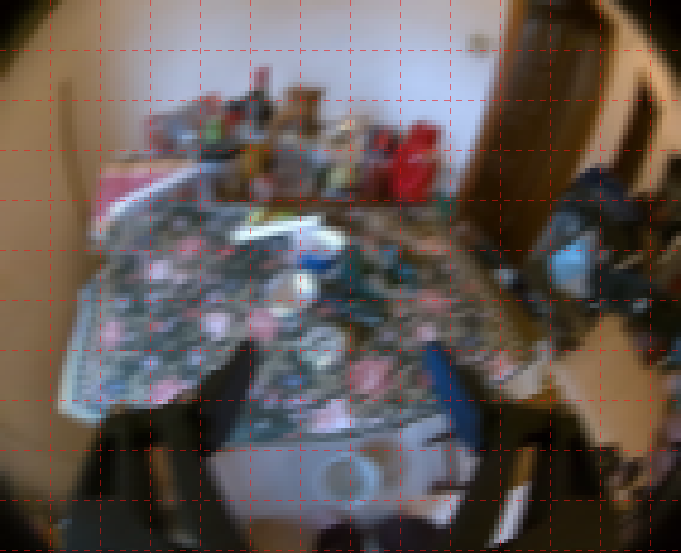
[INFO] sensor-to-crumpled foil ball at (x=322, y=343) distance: 12 in
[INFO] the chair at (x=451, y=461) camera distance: 26 in
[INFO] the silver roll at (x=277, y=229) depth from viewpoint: 17 in
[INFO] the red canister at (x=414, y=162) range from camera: 20 in
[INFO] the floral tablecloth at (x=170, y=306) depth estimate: 13 in
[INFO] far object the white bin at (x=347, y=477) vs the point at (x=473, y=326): the white bin at (x=347, y=477)
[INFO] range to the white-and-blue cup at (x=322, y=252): 16 in
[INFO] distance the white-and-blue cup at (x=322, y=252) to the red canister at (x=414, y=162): 12 in
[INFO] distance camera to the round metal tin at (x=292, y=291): 15 in
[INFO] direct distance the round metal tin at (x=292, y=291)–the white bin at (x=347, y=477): 30 in
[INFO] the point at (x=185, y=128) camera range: 22 in
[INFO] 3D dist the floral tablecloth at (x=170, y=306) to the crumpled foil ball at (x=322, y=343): 9 in
